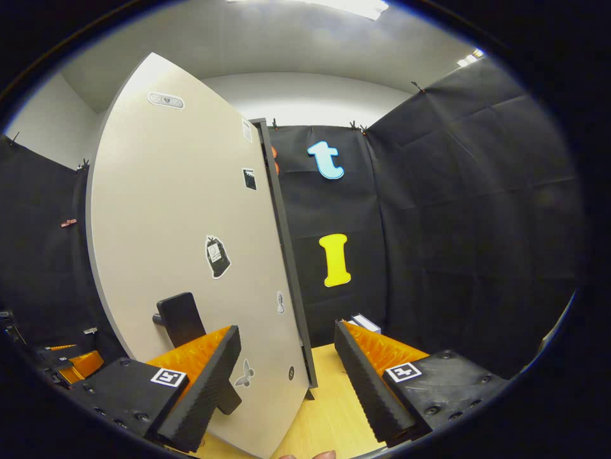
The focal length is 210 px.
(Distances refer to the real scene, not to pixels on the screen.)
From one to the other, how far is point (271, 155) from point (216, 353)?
0.418m

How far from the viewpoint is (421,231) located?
2.747 feet

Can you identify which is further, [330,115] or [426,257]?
[330,115]

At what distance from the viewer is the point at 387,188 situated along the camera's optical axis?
3.331ft

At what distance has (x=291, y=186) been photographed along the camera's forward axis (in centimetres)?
96.9

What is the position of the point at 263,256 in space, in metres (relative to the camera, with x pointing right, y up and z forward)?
(-0.066, -0.049, 0.313)

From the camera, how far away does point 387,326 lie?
1016mm

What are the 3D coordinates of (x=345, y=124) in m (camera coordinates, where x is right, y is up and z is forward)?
(0.281, 0.772, 1.152)

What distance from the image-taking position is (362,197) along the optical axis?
1054 millimetres

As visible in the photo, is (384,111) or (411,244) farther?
(384,111)

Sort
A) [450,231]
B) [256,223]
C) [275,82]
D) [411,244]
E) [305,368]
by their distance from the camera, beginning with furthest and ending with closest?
[275,82] → [411,244] → [450,231] → [305,368] → [256,223]

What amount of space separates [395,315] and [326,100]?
164.8cm

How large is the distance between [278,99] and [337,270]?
125.4cm

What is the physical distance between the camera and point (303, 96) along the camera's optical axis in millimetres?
1153

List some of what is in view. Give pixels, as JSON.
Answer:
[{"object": "cabinet door", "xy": [178, 243]}]

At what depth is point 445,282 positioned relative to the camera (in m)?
0.708

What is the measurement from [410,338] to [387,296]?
32.0cm

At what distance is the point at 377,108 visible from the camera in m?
1.294
